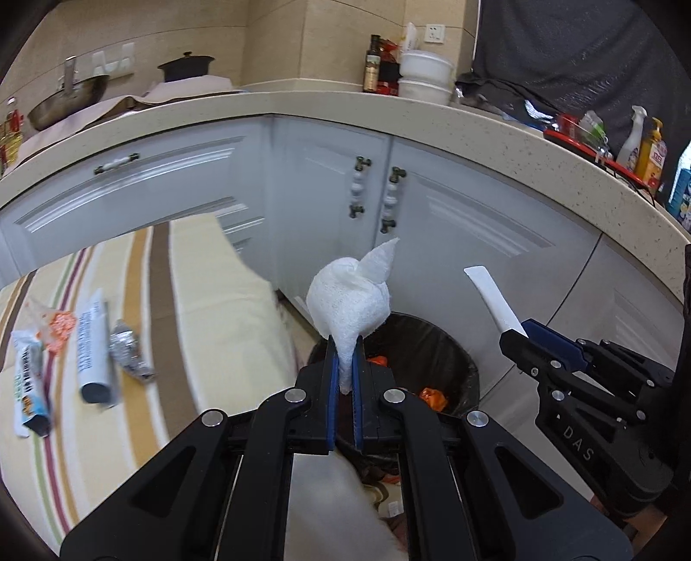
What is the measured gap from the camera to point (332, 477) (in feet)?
0.403

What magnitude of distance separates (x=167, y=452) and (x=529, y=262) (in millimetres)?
390

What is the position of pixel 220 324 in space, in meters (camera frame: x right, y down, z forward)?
(-0.105, 0.038, 0.201)

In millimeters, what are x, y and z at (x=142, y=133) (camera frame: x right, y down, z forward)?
(-441, -313, 382)

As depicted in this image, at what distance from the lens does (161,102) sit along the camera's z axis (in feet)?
1.311

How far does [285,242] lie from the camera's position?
797 millimetres

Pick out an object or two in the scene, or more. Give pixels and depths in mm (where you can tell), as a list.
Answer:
- foil wrapper (130, 352): 144 mm
- white tube (93, 350)
- curved countertop (475, 125): 253 mm
- crumpled white tissue wad (350, 302): 119 mm
- black-lined trash bin (432, 341): 456 mm
- orange packet (58, 326)

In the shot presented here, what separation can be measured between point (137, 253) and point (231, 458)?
325mm

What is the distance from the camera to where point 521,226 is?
287 millimetres

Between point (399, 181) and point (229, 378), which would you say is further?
point (399, 181)

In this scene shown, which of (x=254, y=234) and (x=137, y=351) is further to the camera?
(x=254, y=234)

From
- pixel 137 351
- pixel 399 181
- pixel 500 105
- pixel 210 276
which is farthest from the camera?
pixel 500 105

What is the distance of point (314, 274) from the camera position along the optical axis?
735 mm

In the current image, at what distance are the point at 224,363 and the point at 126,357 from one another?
8.0 centimetres

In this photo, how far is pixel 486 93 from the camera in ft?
1.913

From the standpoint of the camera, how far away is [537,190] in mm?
231

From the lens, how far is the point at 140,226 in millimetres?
502

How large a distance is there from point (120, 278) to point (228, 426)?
0.916 feet
